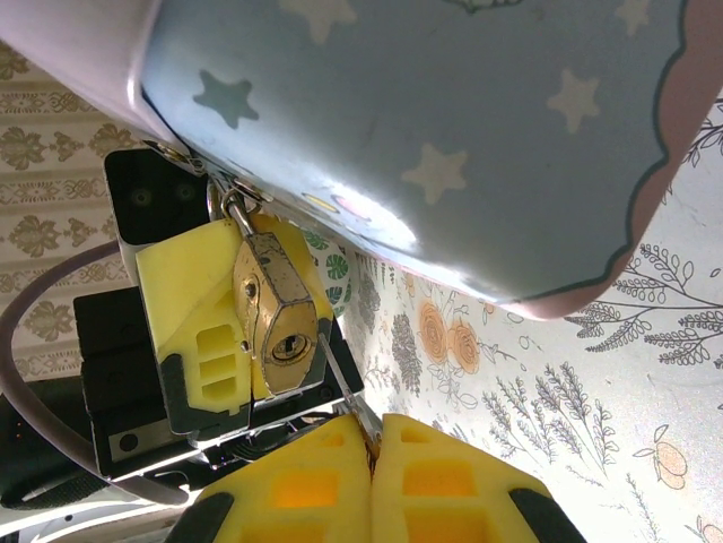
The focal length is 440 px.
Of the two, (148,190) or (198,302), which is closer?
(198,302)

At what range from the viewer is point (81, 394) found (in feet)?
0.70

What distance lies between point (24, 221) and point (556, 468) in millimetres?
841

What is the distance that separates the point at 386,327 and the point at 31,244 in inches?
26.22

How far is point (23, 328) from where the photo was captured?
718mm

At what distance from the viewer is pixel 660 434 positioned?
0.13 metres

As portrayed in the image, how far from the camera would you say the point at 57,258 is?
0.72 metres

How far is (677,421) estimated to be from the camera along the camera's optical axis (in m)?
0.12

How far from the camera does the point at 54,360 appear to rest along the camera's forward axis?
73.4 cm

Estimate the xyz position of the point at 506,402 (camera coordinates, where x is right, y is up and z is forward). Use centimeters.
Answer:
(6.7, -6.2, 20.8)

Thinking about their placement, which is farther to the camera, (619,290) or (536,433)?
(536,433)

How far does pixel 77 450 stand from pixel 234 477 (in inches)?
5.30

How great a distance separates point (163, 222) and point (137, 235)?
12mm

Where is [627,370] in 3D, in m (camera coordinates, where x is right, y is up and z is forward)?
(0.083, -0.031, 0.138)

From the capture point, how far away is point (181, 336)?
0.379 feet

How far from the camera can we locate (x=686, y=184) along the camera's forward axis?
0.368 ft

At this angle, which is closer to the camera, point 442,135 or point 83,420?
point 442,135

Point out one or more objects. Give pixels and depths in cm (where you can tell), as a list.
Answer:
- padlock (277, 308): 9.2 cm
- key (342, 387)
- tin (452, 136): 4.4 cm
- keyhole (288, 347): 9.9 cm
